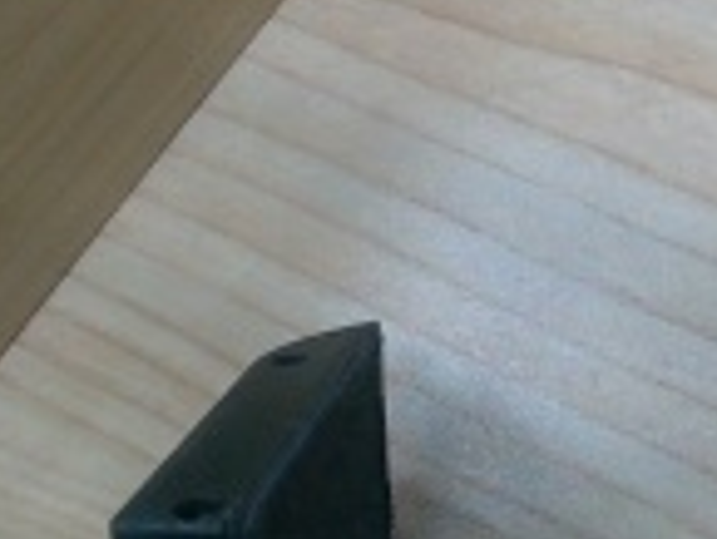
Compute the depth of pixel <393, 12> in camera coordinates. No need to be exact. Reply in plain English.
6 in or so.

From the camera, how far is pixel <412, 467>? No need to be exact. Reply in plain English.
Roughly 4 in from the viewpoint.

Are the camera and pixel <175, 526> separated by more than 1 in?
Yes

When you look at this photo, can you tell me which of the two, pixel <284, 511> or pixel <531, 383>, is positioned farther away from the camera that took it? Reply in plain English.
Farther: pixel <531, 383>

